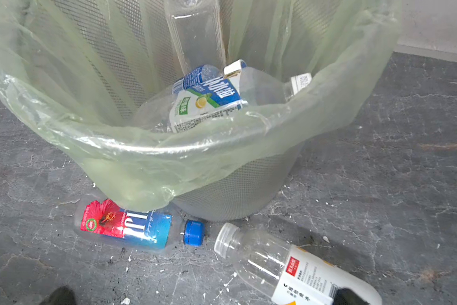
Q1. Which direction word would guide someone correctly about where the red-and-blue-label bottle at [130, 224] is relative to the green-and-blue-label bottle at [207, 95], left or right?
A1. left

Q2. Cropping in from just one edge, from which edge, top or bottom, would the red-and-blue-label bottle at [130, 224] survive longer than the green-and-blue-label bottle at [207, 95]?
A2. top

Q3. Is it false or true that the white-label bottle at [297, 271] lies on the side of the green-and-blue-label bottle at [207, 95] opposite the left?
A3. true

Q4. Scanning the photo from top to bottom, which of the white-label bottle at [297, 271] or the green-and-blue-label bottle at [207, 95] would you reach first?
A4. the green-and-blue-label bottle

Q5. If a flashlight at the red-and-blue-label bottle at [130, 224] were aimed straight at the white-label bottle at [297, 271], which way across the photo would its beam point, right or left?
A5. right

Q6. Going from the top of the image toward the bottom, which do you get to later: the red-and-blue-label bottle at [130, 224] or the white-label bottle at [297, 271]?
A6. the white-label bottle

